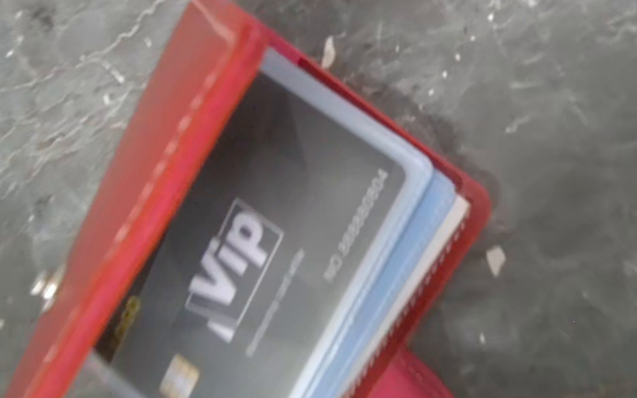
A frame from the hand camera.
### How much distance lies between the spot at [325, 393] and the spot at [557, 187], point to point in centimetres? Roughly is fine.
around 6 cm

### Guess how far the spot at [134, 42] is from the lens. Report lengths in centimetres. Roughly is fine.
around 15 cm

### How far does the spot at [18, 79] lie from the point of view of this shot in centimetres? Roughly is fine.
around 17 cm

